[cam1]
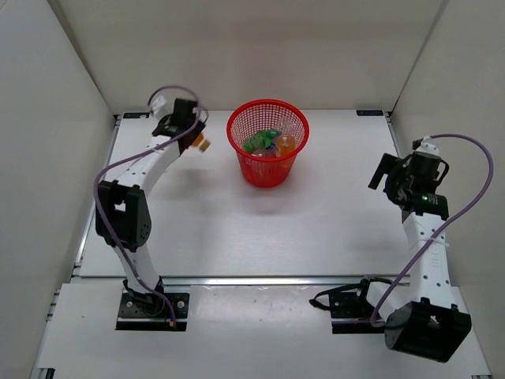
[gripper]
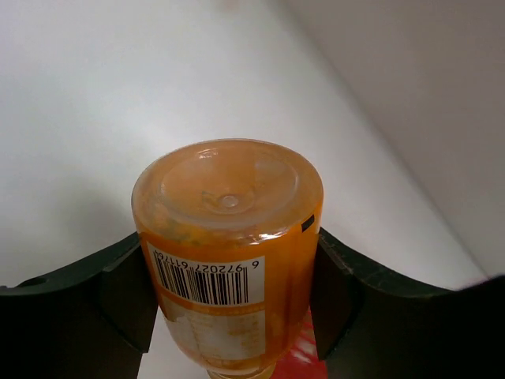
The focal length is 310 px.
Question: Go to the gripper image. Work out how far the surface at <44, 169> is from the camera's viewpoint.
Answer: about 25.8cm

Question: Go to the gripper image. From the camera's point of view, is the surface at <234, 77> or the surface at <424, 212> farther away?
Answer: the surface at <424, 212>

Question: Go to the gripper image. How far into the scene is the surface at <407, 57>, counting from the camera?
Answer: about 34.4cm

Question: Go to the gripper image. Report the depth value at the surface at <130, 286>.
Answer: about 7.3cm

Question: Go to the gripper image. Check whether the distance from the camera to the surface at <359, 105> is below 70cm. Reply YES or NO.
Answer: YES

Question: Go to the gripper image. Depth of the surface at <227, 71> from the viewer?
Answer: about 32.7cm

